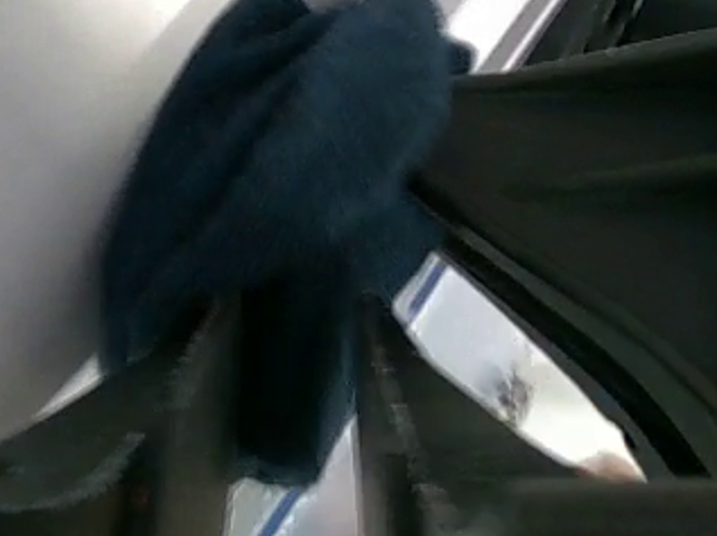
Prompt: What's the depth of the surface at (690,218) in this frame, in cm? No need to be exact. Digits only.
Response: 15

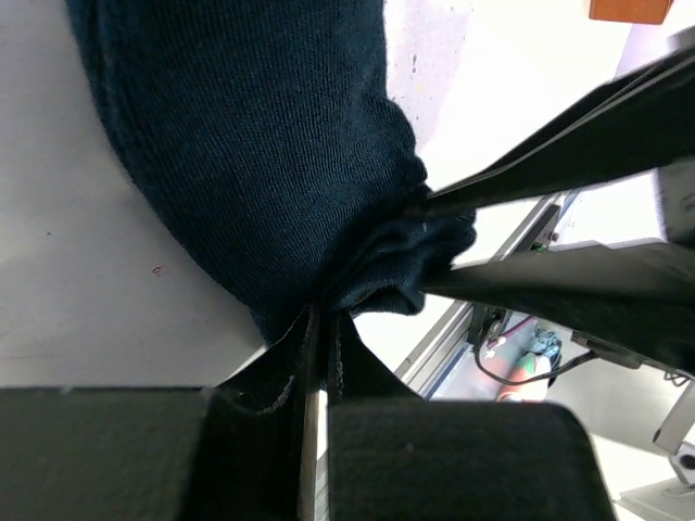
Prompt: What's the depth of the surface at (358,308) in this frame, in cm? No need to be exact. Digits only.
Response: 15

